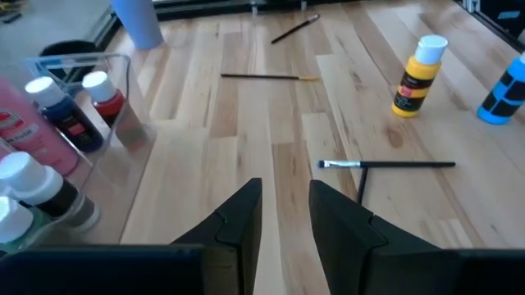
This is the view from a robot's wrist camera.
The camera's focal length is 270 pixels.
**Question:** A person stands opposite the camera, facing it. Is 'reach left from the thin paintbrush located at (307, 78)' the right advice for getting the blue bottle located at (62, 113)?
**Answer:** no

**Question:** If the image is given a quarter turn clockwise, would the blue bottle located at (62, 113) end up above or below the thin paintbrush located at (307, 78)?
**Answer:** above

